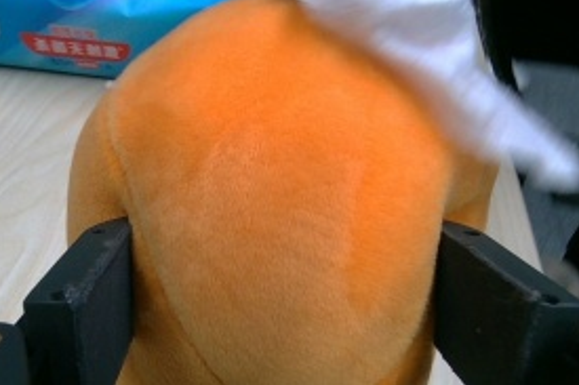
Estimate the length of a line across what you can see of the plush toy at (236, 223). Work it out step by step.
Physical size ≈ 8.6 cm
Endpoints: (87, 123), (433, 356)
Size in the image = √((433 - 87)² + (356 - 123)²) = 417 px
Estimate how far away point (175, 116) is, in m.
0.083
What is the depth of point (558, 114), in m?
1.415
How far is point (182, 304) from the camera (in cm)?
7.8
